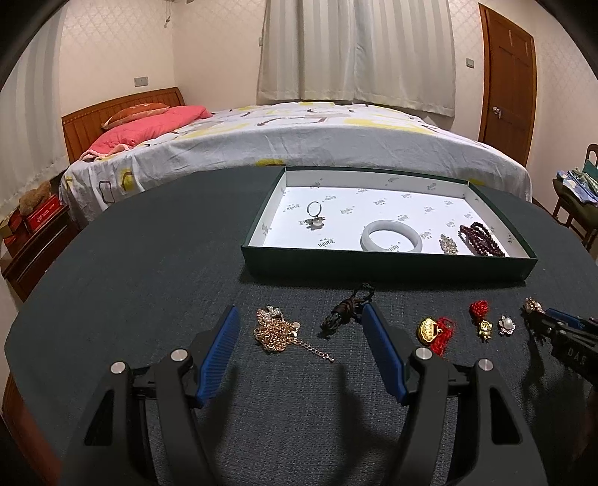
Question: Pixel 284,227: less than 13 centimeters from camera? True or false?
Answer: false

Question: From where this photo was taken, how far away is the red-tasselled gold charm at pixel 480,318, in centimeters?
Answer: roughly 14.6 centimeters

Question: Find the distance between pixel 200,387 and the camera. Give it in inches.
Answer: roughly 2.4 inches

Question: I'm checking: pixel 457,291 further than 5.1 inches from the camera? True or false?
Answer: true

